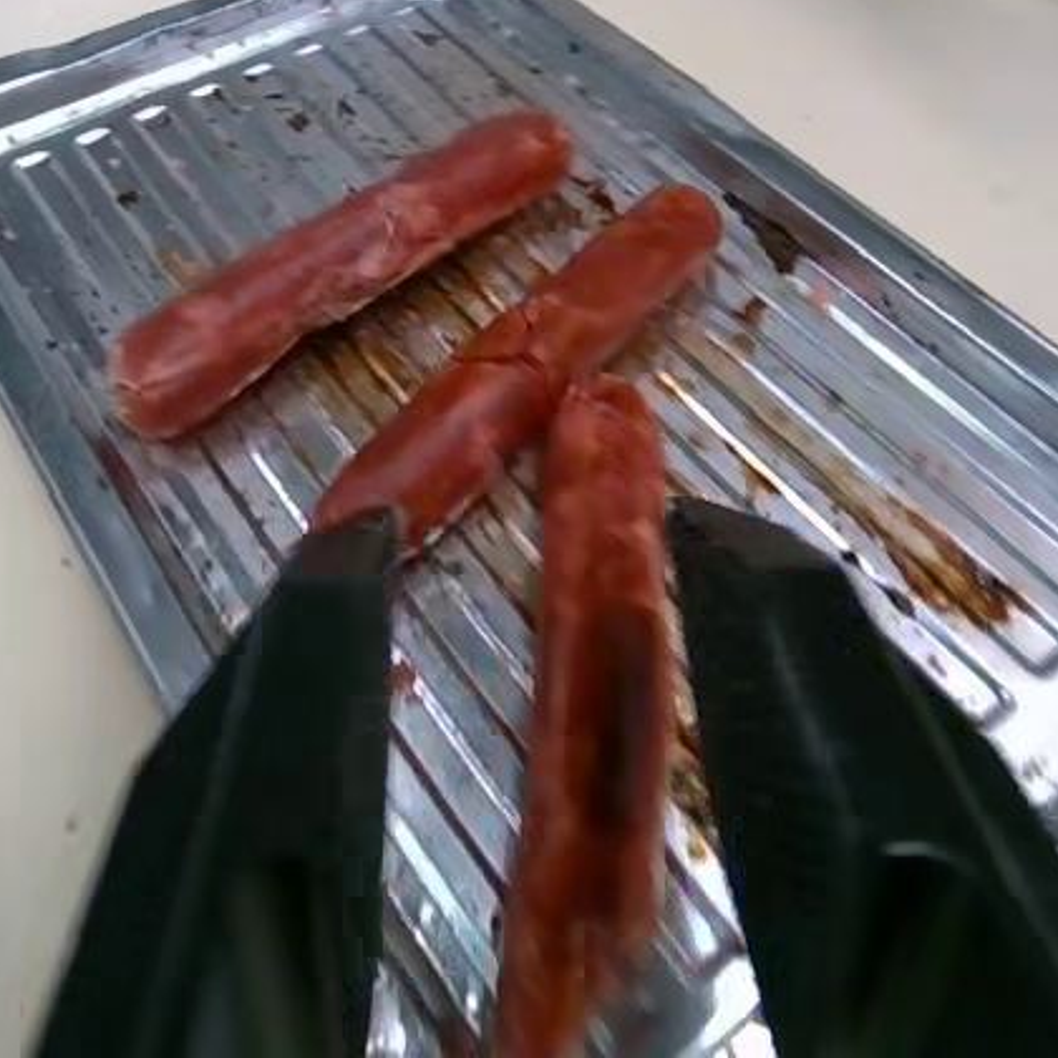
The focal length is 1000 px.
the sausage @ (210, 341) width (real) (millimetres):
16
